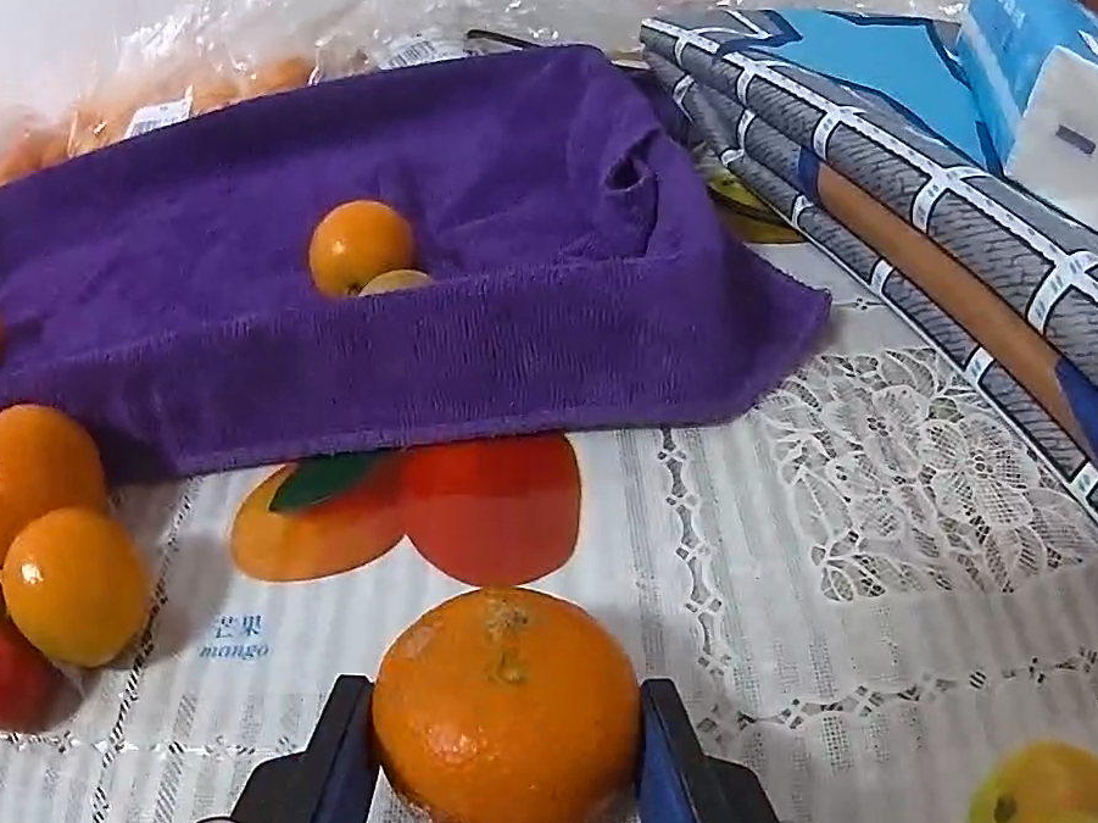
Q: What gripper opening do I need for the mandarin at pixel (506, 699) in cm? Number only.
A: 4.0
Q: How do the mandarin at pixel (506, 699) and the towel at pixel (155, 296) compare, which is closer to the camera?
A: mandarin
